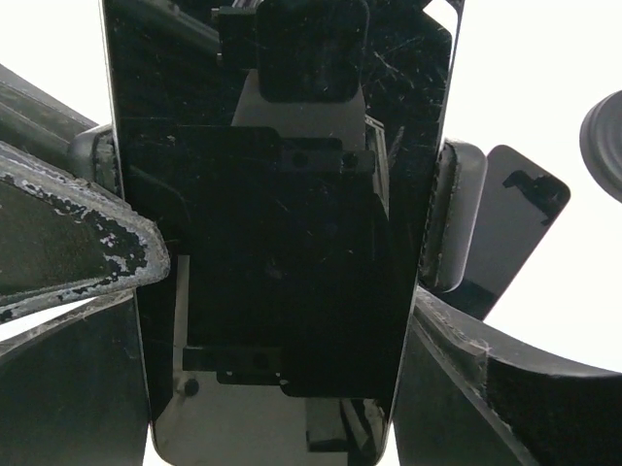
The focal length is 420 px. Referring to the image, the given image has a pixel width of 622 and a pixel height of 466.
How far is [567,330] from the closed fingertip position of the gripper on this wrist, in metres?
0.268

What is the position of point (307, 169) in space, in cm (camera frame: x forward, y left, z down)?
(8.7, 0.1, -1.3)

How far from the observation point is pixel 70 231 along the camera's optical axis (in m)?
0.077

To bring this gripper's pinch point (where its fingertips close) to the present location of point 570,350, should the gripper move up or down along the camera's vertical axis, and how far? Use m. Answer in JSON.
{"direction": "down", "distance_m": 0.068}

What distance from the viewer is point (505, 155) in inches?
13.72

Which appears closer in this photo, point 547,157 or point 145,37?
point 145,37

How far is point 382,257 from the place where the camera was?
0.317ft

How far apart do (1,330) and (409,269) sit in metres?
0.328

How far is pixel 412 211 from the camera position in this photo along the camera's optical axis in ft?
0.305

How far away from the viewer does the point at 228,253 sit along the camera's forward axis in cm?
9.3

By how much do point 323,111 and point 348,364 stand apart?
0.063 meters

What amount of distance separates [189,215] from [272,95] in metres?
0.031

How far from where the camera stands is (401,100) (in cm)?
8.4

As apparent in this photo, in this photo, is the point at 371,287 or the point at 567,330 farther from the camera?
the point at 567,330

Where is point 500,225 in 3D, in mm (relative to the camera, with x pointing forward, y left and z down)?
(331, -144, -6)

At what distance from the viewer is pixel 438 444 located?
9.4cm

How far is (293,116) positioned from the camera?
8.3 cm

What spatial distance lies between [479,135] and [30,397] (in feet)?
1.210

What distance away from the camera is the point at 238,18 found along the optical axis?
0.247 ft

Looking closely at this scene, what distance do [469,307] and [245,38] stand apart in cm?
28.4

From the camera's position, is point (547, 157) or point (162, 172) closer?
point (162, 172)

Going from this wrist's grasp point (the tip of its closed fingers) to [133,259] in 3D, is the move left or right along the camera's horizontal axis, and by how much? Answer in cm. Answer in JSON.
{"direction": "left", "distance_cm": 2.2}

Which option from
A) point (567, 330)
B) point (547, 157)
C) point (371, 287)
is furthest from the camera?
point (547, 157)

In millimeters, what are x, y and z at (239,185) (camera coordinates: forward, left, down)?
(87, 15, -10)

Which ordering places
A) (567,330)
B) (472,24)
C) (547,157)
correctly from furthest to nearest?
1. (472,24)
2. (547,157)
3. (567,330)

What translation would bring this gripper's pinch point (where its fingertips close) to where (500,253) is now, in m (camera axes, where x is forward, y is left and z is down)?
(0.176, -0.155, -0.002)
